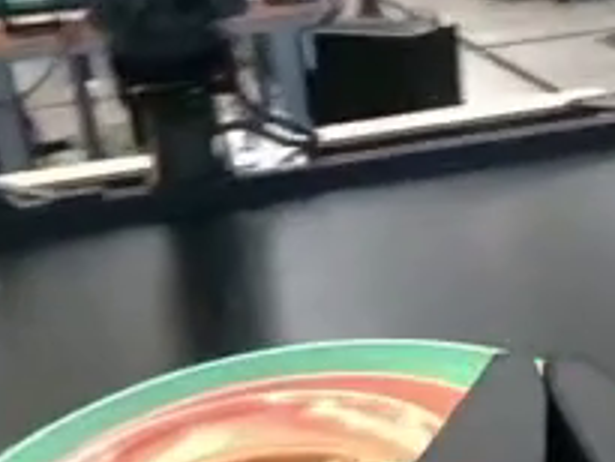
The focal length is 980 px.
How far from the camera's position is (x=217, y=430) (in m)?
0.378

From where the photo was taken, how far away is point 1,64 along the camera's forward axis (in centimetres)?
189.0

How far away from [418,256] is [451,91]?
222.3 centimetres

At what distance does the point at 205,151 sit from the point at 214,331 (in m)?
0.225

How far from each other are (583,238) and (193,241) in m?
0.269

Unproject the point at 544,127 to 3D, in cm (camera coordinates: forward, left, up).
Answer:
(78.2, -19.5, 8.5)

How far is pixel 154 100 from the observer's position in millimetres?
729

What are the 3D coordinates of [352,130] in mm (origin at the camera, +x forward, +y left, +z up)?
(824, -40, 84)

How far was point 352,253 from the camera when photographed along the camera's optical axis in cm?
63.7

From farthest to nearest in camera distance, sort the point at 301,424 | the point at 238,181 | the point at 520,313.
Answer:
the point at 238,181
the point at 520,313
the point at 301,424

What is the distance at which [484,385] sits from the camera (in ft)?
0.308

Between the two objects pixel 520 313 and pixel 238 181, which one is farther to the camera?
pixel 238 181

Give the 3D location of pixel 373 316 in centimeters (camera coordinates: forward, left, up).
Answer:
(54.1, -3.8, -4.7)

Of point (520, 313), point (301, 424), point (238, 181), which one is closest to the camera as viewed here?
point (301, 424)

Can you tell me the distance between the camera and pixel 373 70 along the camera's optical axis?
2742mm

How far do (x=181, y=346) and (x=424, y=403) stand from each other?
0.681 feet

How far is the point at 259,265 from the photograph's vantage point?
0.637 meters

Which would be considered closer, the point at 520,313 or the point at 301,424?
the point at 301,424

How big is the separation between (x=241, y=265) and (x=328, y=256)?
0.185ft

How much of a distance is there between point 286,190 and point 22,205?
0.631ft

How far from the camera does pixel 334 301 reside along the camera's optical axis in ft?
1.870

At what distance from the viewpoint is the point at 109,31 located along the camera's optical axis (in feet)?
1.820
